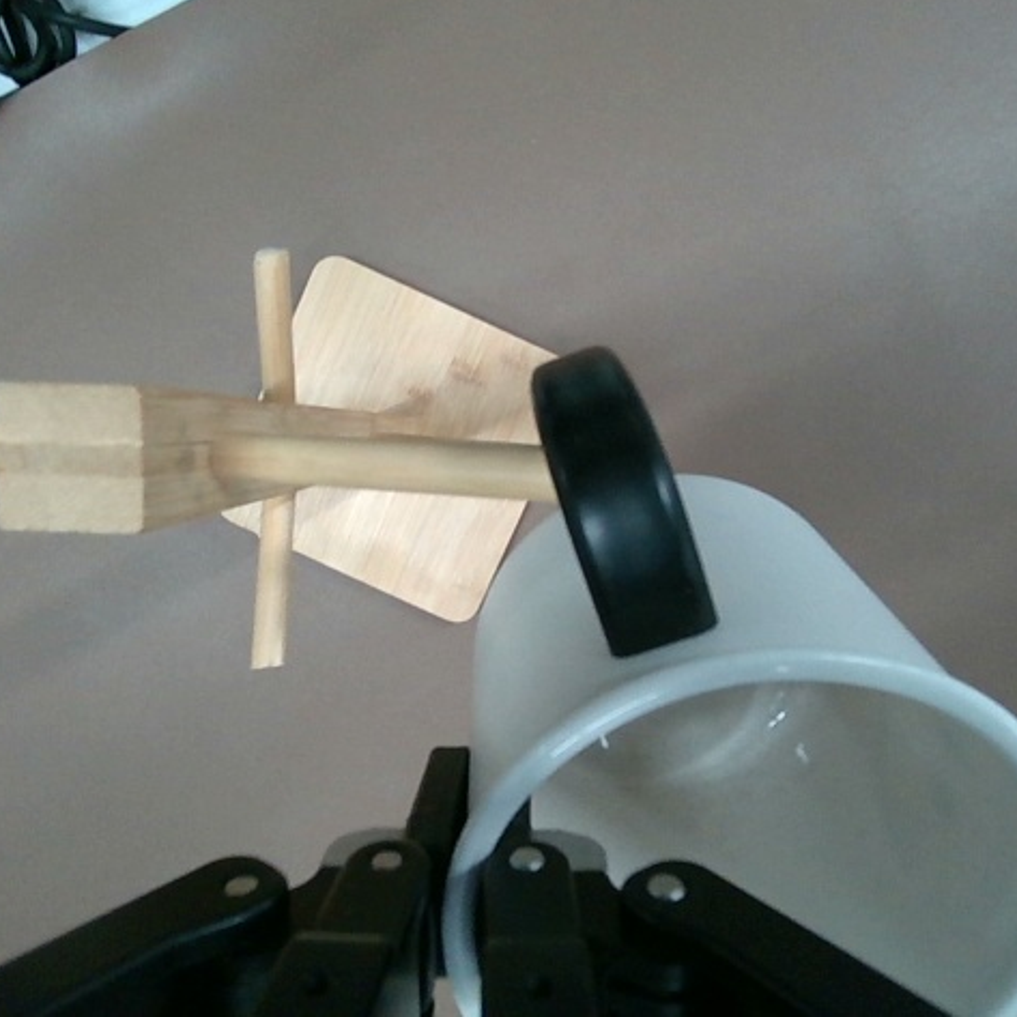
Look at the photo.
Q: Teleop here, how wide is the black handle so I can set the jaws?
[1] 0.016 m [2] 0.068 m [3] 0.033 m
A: 1
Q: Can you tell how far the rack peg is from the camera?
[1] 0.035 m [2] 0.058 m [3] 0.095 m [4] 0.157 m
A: 4
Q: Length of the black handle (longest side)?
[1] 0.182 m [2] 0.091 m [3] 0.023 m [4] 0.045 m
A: 4
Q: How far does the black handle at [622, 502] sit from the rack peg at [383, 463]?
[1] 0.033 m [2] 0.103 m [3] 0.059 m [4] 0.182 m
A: 3
